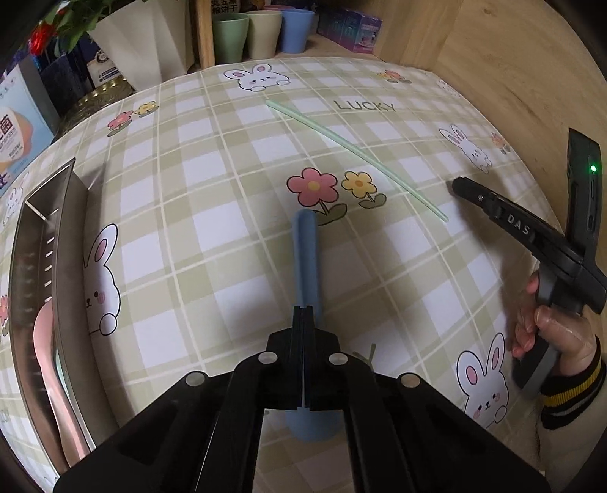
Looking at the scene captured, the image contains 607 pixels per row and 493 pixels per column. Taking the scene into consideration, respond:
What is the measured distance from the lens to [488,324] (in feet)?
0.50

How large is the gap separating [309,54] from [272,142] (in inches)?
14.03

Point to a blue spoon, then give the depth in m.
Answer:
(306,250), 0.153 m

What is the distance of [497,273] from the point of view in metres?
0.17

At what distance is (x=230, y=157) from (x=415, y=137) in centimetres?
21.2

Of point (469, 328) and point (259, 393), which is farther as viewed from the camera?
point (469, 328)

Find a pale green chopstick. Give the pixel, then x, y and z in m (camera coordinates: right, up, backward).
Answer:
[353,151], at (0.048, 0.095, -0.201)

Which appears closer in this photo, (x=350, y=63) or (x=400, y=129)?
(x=400, y=129)

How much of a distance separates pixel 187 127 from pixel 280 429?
0.894 ft

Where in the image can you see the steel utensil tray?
(34, 265)

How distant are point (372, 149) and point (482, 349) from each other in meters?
0.21

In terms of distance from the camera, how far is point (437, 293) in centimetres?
15.7

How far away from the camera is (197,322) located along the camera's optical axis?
13.0 centimetres

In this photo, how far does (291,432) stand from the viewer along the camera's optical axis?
110mm

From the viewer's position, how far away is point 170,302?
133 millimetres

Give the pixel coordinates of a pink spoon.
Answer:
[49,359]

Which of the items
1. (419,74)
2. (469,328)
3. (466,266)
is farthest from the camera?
(419,74)

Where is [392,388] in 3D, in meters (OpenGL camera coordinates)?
(0.028, -0.043, -0.061)

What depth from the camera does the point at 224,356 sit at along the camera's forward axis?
4.91 inches

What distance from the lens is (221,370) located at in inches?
4.76

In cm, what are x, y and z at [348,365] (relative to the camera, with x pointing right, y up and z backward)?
(1.6, -4.0, -7.4)
